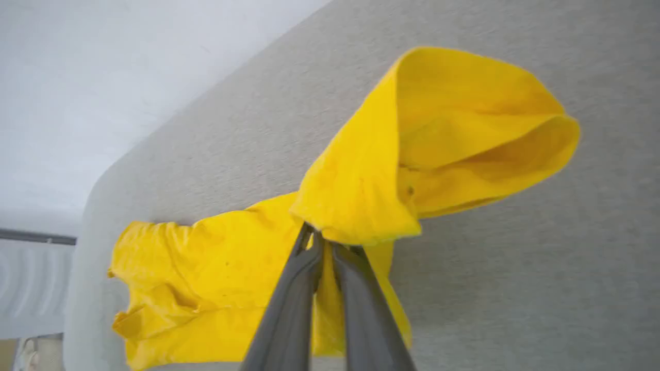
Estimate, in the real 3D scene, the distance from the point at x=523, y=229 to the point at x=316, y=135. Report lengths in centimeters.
18.7

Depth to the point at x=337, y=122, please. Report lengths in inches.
9.9

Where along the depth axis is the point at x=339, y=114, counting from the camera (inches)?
10.1

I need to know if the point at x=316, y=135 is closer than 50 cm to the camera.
yes

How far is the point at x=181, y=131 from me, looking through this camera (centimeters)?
44.0

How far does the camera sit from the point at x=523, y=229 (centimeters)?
15.3

